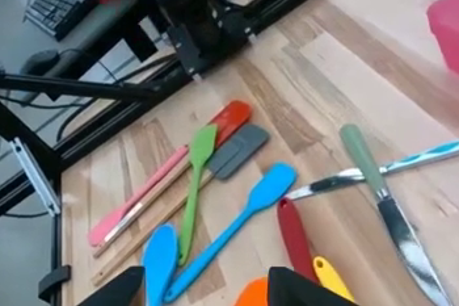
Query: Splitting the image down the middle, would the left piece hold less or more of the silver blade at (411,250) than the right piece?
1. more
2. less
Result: 2
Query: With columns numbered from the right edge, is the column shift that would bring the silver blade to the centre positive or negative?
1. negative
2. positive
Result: 2
